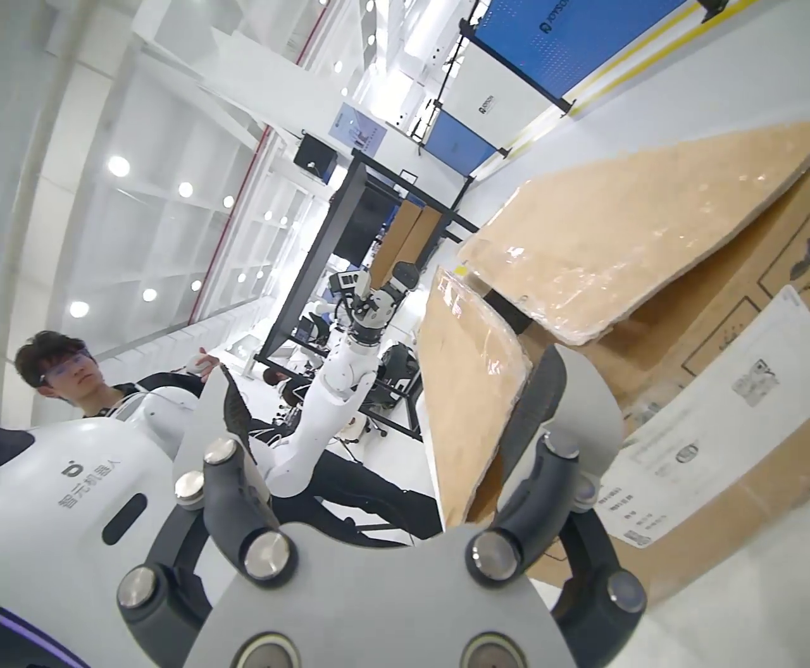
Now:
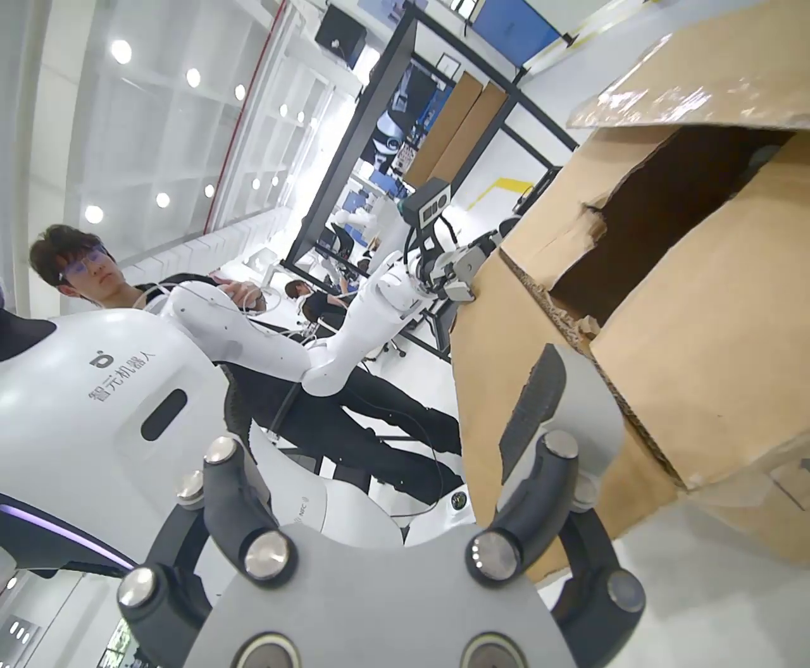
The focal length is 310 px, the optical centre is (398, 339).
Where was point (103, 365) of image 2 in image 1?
[73, 474]
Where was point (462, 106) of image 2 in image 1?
[408, 220]
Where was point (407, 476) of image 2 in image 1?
hidden
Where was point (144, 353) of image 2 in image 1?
[111, 461]
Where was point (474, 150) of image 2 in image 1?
[422, 253]
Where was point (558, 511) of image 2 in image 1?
on the gripper
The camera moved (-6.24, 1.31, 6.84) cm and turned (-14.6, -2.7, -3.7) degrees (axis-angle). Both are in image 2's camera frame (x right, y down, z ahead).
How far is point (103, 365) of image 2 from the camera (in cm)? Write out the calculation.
Same point in image 1: (73, 474)
Lens distortion: too large to triangulate
Depth by eye ≈ 30.7 cm
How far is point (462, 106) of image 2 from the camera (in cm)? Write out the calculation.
Same point in image 1: (408, 220)
Lens distortion: too large to triangulate
Depth by eye ≈ 78.3 cm
